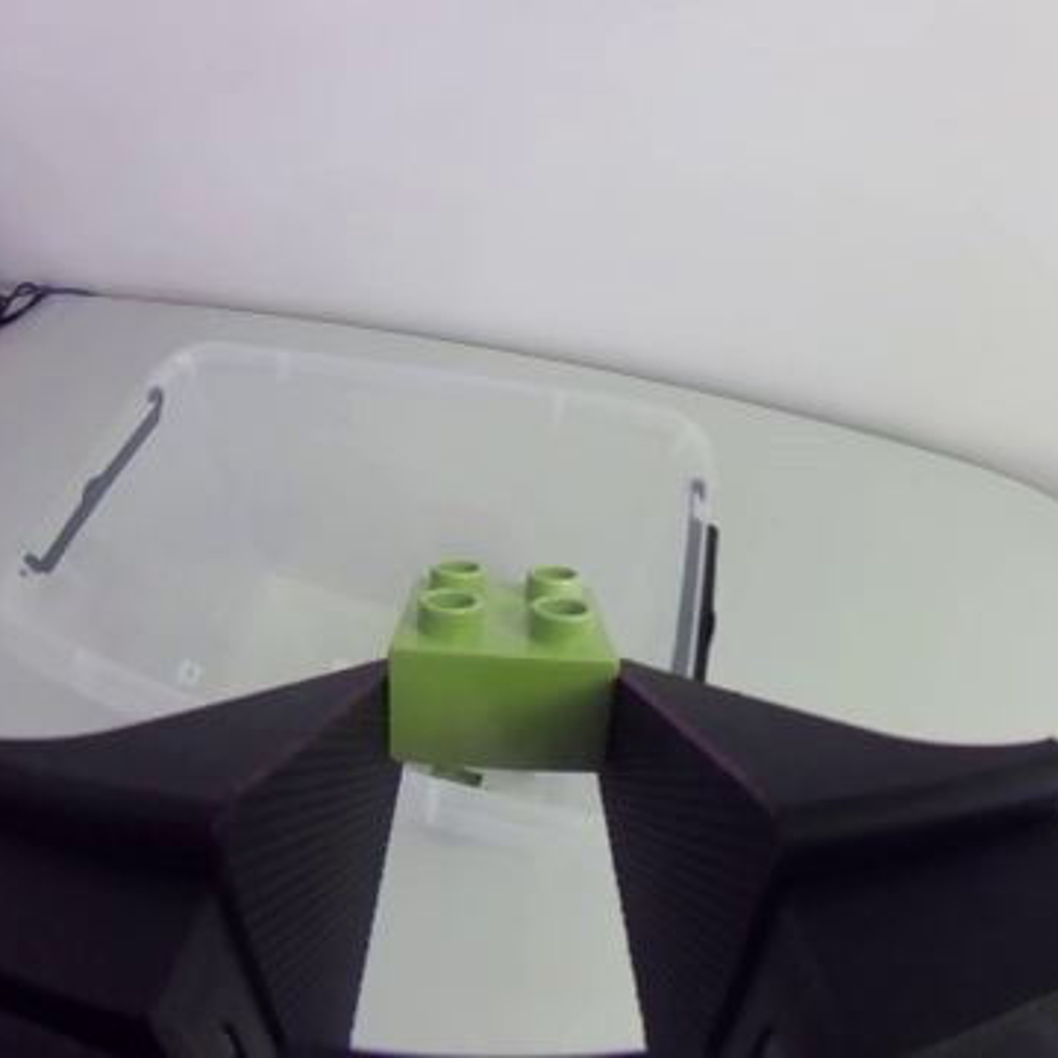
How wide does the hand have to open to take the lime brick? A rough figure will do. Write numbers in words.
Three centimetres
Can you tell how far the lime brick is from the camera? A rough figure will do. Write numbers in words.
Nine centimetres
